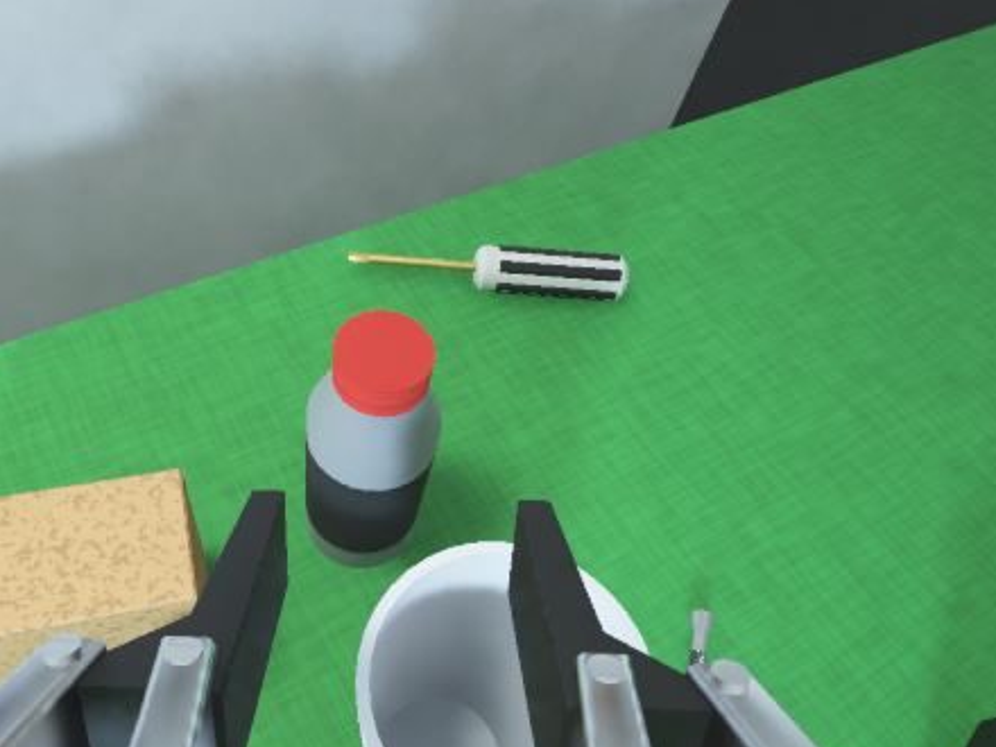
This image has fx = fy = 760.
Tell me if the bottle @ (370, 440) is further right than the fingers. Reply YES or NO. NO
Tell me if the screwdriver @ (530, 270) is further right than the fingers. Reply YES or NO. YES
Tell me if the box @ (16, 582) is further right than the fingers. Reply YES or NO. NO
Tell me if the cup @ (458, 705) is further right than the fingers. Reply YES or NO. YES
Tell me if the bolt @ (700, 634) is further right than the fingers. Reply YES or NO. YES
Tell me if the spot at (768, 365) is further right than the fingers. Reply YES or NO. YES
